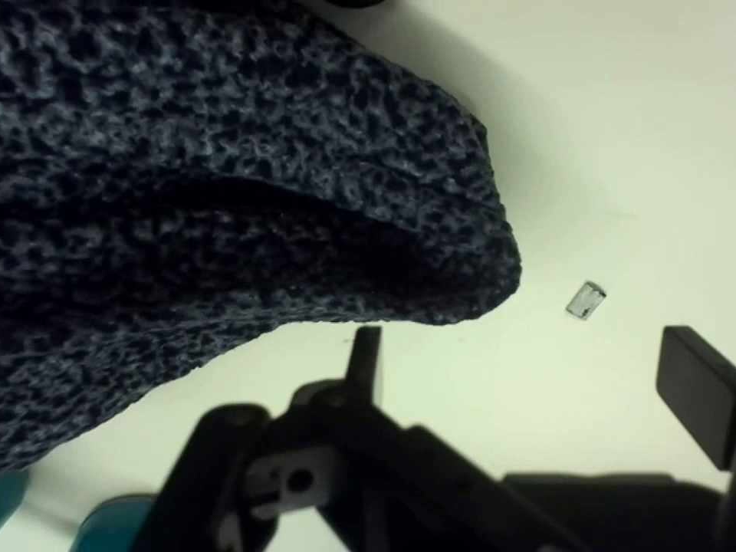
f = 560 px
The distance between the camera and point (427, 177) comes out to 28.9 cm.
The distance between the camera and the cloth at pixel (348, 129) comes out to 27.6 cm.
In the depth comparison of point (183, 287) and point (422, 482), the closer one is point (422, 482).
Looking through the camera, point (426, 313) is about 30.8 cm away.
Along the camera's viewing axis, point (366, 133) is 27.8 cm out.
